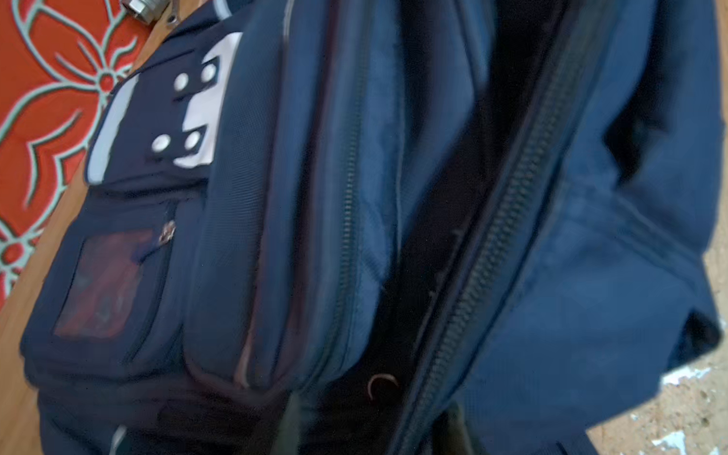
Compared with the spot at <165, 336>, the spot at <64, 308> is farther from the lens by 67 millimetres.
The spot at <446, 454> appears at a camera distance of 76 millimetres.
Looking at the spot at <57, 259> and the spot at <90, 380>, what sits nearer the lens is the spot at <90, 380>.
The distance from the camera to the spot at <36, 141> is 386 millimetres.
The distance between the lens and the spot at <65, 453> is 220 millimetres.
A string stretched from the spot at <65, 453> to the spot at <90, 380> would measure 44 millimetres.
